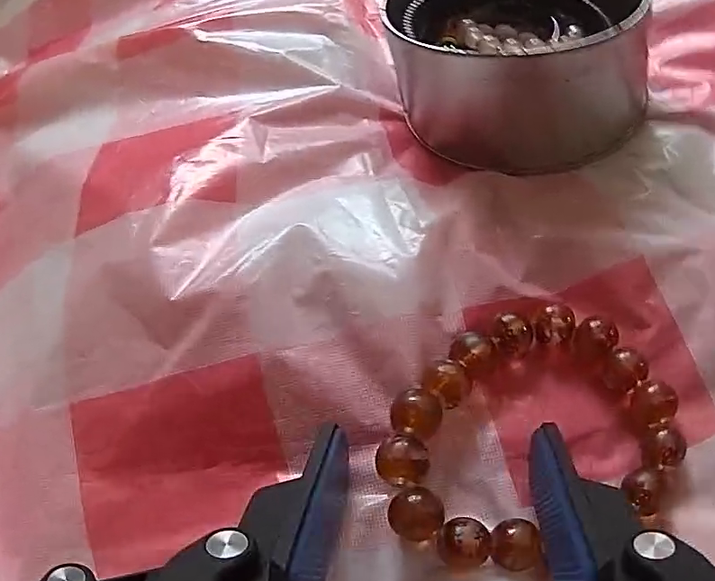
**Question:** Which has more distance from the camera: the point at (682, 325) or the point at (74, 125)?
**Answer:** That's the point at (74, 125).

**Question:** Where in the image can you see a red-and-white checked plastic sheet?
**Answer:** (167, 432)

